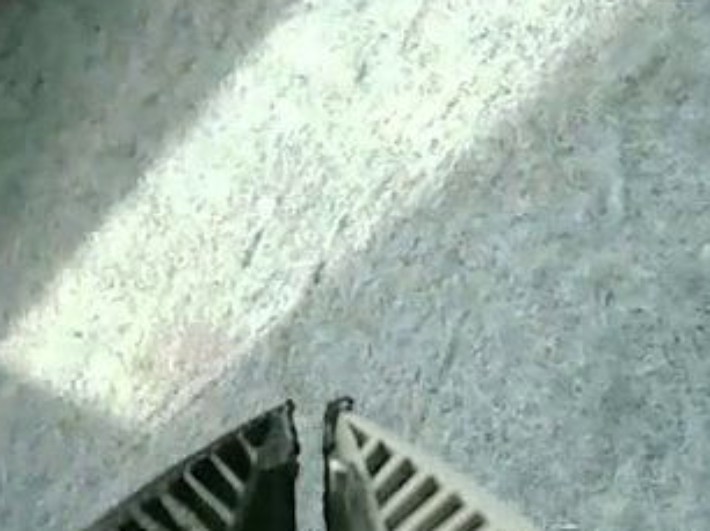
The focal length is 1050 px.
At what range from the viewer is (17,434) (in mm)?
359

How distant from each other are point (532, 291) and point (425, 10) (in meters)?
0.086

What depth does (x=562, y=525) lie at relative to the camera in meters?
0.239

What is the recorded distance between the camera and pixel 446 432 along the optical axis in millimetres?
261

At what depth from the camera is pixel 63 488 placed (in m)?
0.341

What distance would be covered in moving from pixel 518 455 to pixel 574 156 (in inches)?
2.87

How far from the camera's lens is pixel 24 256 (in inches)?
14.68

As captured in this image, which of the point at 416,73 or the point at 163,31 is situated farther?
the point at 163,31

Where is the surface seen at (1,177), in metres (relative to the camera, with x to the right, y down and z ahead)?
(-0.131, -0.033, 0.389)

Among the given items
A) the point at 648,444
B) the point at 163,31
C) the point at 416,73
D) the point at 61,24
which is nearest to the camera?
the point at 648,444

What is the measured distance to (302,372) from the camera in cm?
29.0

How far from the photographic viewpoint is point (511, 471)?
0.248 meters

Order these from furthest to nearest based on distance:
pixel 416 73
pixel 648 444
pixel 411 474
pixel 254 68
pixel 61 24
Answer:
pixel 61 24
pixel 254 68
pixel 416 73
pixel 648 444
pixel 411 474

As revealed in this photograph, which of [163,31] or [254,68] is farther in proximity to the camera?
[163,31]

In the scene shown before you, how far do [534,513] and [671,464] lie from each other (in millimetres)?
35

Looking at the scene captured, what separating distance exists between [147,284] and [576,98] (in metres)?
0.151

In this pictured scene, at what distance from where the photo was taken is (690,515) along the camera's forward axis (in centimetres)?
22.3

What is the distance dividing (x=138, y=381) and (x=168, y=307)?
26mm

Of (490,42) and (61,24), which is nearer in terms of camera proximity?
(490,42)

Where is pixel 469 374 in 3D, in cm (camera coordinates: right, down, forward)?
(2.9, 2.7, 25.9)

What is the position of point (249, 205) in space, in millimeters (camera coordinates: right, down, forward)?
(-32, -18, 313)

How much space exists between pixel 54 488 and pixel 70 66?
0.148 metres

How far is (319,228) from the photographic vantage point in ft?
0.970
